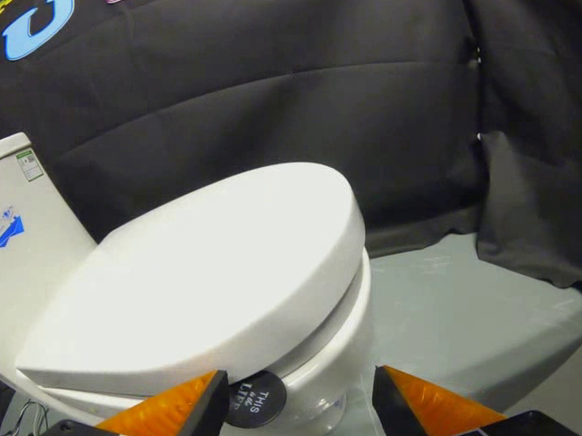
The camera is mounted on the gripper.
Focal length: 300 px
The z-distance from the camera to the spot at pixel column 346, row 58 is 65 centimeters.
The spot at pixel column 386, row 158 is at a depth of 80 centimeters.
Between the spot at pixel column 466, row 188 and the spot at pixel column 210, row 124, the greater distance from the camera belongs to the spot at pixel column 466, row 188.
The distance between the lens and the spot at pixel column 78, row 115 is 61 centimeters.
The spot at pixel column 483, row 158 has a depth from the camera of 83 centimeters.
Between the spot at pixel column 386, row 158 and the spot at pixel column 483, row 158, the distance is 37 centimeters.
